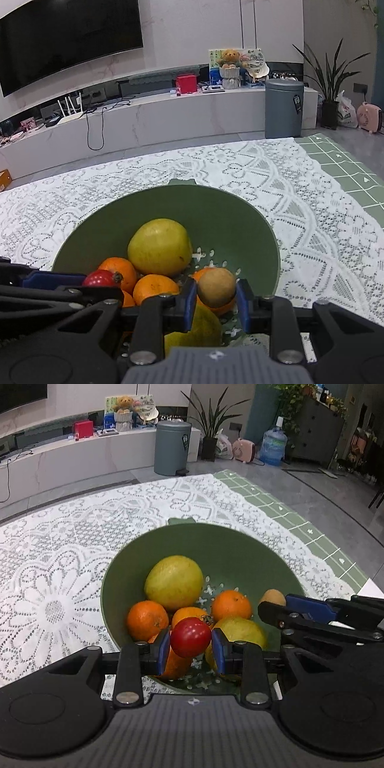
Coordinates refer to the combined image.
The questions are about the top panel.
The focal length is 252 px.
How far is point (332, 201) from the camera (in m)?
0.364
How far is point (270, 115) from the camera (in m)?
1.482
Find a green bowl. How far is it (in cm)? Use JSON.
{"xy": [221, 207], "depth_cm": 25.8}
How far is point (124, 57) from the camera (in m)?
1.410
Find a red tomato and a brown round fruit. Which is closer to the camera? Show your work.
Red tomato: pixel (99, 278), depth ≈ 16.0 cm
Brown round fruit: pixel (216, 287), depth ≈ 13.4 cm
Compare the depths: 13.4 < 16.0
Closer to the camera: brown round fruit
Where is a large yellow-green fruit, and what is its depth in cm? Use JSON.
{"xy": [160, 246], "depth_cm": 24.0}
